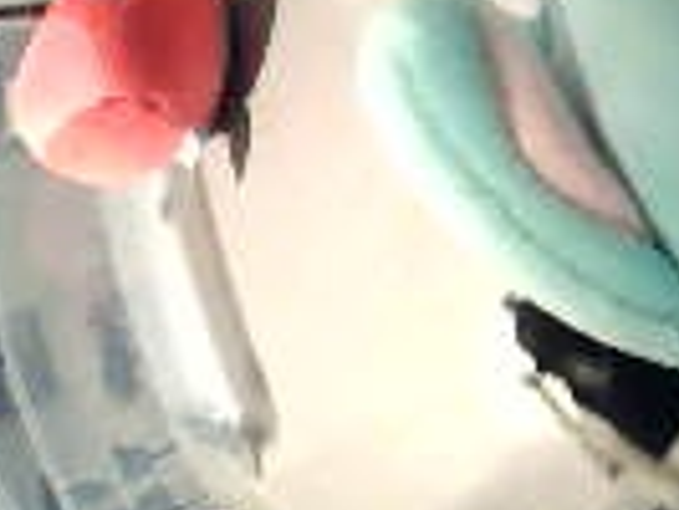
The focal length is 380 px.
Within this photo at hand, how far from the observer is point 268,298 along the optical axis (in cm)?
20.3

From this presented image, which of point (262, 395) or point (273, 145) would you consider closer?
point (273, 145)

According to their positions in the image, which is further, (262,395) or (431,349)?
(262,395)

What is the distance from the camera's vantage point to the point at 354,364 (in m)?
0.16

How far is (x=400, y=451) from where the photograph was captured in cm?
14.9

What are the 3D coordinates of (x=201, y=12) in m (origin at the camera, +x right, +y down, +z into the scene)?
(-0.062, -0.099, 0.146)

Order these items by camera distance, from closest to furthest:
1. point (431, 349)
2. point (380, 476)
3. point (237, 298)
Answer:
point (431, 349)
point (380, 476)
point (237, 298)

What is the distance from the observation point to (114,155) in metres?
0.16

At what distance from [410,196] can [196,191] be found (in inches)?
6.88

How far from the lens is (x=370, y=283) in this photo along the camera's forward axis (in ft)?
0.46

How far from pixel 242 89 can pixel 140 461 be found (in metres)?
0.23

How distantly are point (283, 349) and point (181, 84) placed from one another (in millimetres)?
134

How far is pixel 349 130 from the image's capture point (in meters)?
0.13

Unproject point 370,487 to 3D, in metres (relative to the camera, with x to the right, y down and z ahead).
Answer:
(0.010, 0.116, 0.175)

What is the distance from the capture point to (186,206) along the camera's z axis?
0.27 meters

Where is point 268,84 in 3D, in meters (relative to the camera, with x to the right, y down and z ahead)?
(-0.034, -0.075, 0.167)

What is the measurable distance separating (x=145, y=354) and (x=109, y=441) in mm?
62

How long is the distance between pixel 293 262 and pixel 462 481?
0.12 meters

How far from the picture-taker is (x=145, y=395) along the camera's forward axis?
0.24 m

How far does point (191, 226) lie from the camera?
26.6cm

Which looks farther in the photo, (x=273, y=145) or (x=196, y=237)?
(x=196, y=237)

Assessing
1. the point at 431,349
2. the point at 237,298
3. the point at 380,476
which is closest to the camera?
the point at 431,349
